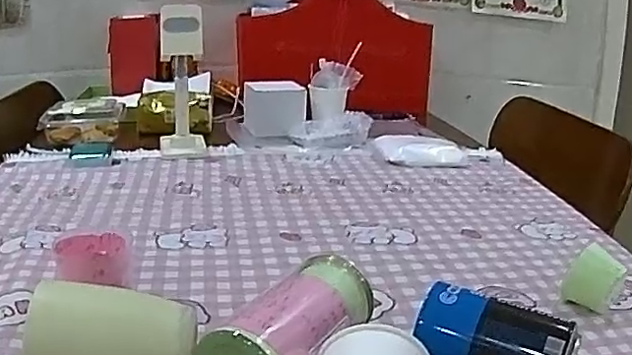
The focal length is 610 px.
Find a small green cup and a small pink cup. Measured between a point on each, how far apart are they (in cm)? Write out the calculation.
Small green cup: at (595, 278), depth ≈ 49.1 cm
Small pink cup: at (93, 259), depth ≈ 44.9 cm
Offset across the image ≈ 42.9 cm
Depth offset = 49.1 - 44.9 = 4.2 cm
Distance = √(offset across the image² + depth offset²) = √(42.9² + 4.2²) = 43.1 cm
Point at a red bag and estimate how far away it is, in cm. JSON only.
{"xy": [339, 47], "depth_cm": 119.7}
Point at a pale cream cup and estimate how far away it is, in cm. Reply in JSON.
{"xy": [107, 342], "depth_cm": 35.7}
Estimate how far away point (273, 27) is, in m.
1.186
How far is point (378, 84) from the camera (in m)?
1.244
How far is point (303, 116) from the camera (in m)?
1.048
